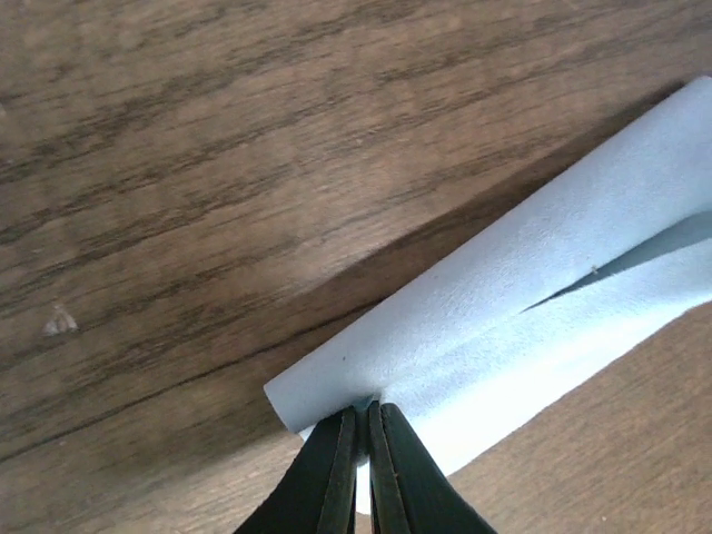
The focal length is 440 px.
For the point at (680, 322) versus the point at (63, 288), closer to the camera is the point at (63, 288).
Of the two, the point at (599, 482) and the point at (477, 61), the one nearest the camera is the point at (477, 61).
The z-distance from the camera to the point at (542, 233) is 10.3 centimetres.
